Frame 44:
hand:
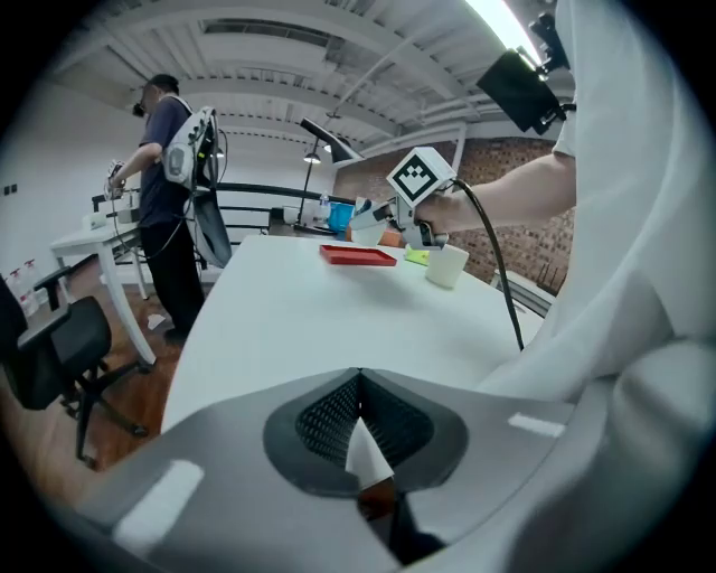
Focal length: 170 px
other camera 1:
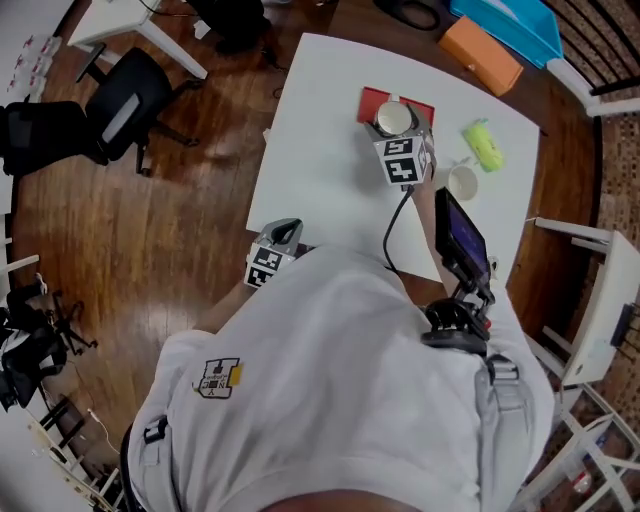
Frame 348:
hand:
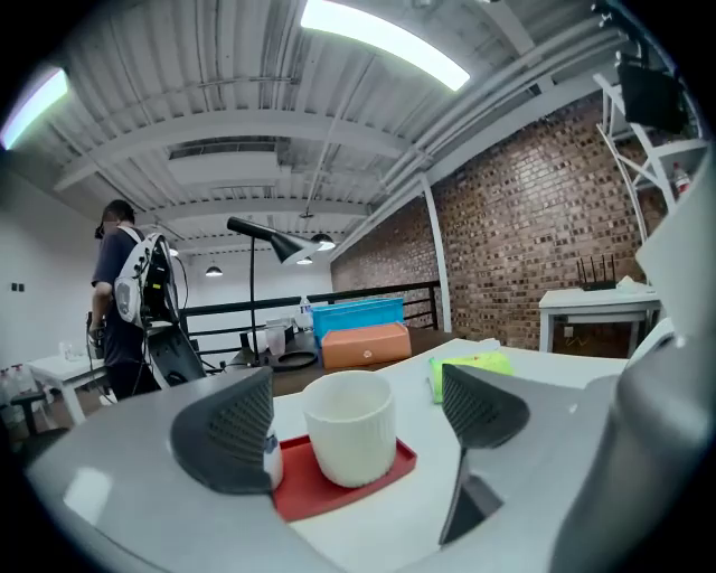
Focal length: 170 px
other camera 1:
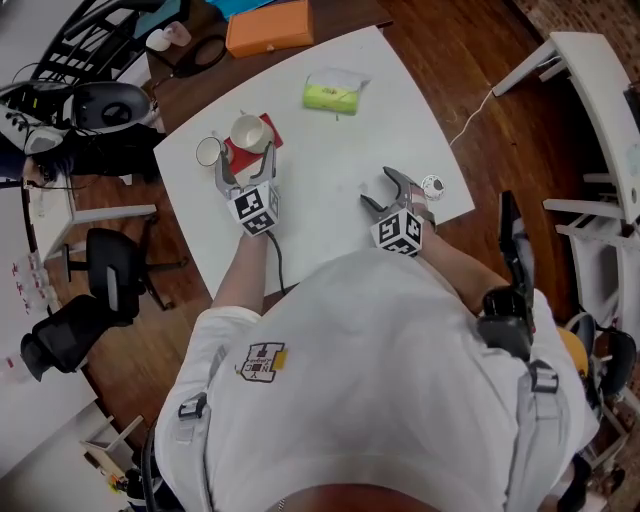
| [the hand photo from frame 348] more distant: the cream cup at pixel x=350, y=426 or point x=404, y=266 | point x=404, y=266 |
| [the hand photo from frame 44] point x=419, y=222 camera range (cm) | 27.1 |
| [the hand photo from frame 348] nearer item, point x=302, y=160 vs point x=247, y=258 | point x=302, y=160 |
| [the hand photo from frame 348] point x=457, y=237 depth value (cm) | 196.1 |
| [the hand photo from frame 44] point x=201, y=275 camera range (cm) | 141.8 |
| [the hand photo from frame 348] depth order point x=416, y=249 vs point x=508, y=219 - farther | point x=416, y=249 |
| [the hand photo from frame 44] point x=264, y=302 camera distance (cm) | 20.1 |
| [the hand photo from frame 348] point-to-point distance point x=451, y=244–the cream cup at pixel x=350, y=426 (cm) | 240.8 |
